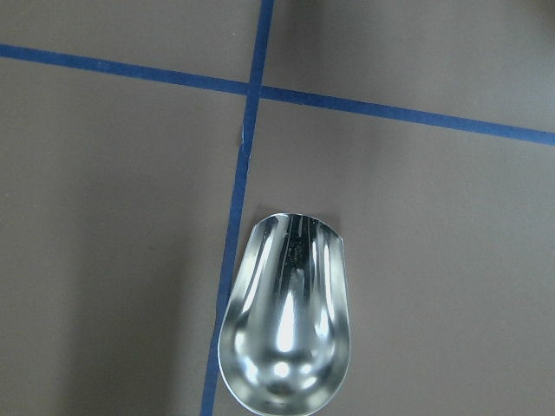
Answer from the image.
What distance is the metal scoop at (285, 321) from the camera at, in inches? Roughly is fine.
Somewhere near 12 in.

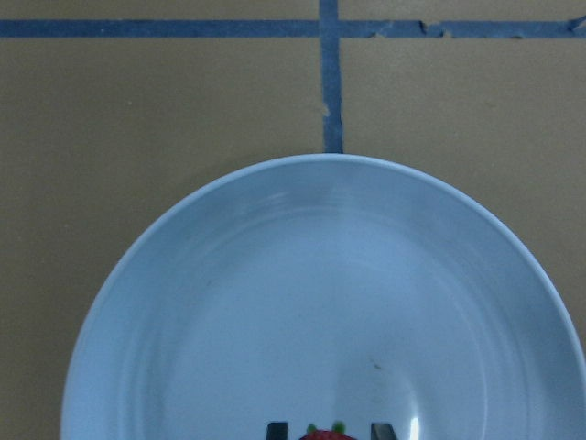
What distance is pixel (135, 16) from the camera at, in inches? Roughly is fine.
Somewhere near 8 in.

